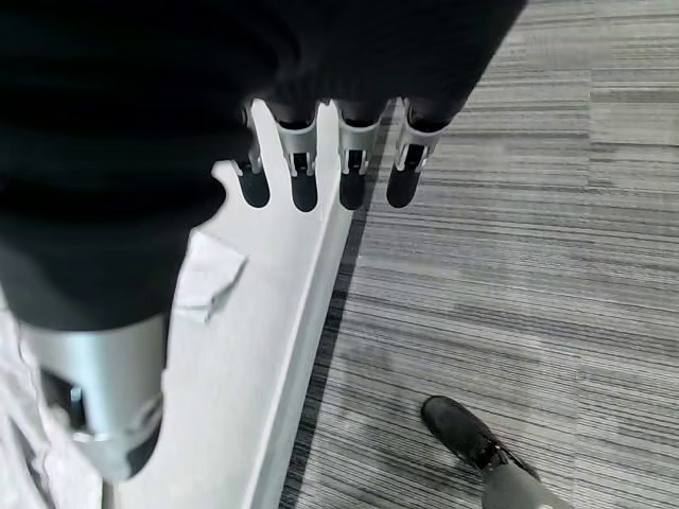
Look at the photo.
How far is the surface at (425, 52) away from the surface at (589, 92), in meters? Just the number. 0.869
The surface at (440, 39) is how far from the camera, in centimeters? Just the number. 6.4
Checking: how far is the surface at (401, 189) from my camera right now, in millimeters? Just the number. 157
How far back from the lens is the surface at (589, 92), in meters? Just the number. 0.682
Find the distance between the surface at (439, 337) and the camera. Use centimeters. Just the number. 60.9
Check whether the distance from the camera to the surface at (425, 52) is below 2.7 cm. No.
